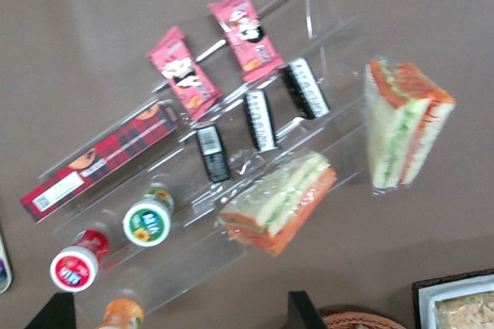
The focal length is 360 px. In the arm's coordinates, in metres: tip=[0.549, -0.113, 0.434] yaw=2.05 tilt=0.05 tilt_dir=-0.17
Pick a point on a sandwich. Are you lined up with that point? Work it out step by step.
Sandwich: pixel (265, 216)
Where the gripper would land: (208, 171)
Gap right in the picture ≈ 0.057 m
Gap up in the picture ≈ -0.026 m
Picture right, in the arm's axes = (cos(yaw), sin(yaw)) = (cos(2.05), sin(2.05)) = (-0.461, 0.887)
Picture up, in the arm's axes = (-sin(yaw), cos(yaw)) = (-0.887, -0.461)
Move = gap right × picture right + gap up × picture up = 0.057 × (-0.461, 0.887) + (-0.026) × (-0.887, -0.461) = (-0.003, 0.063) m
New position = tip + move = (0.549, -0.113) + (-0.003, 0.063) = (0.546, -0.050) m
Length of the move = √((-0.003)² + 0.063²) = 0.063 m
Lined up (within 0.02 m)? 0.063 ≥ 0.02, so no
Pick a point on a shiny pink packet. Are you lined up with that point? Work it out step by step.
Shiny pink packet: pixel (236, 14)
Where the gripper would land: (208, 171)
Gap right in the picture ≈ 0.039 m
Gap up in the picture ≈ 0.202 m
Picture right, in the arm's axes = (cos(yaw), sin(yaw)) = (cos(2.05), sin(2.05)) = (-0.461, 0.887)
Picture up, in the arm's axes = (-sin(yaw), cos(yaw)) = (-0.887, -0.461)
Move = gap right × picture right + gap up × picture up = 0.039 × (-0.461, 0.887) + 0.202 × (-0.887, -0.461) = (-0.197, -0.059) m
New position = tip + move = (0.549, -0.113) + (-0.197, -0.059) = (0.352, -0.172) m
Length of the move = √((-0.197)² + (-0.059)²) = 0.206 m
Lined up (within 0.02 m)? 0.206 ≥ 0.02, so no
